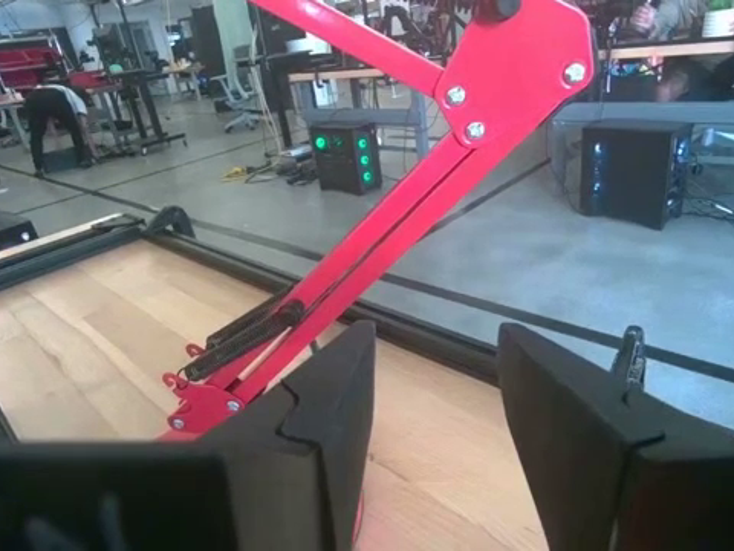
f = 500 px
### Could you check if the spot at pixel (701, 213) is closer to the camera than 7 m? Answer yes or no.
Yes

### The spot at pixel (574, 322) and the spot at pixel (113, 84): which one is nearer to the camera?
spot at pixel (574, 322)

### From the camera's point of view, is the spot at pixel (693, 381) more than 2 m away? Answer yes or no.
No

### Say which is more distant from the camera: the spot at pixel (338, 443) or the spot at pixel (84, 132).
spot at pixel (84, 132)

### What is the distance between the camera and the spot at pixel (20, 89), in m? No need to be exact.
4.5

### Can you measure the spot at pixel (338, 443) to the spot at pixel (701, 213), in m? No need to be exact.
3.4

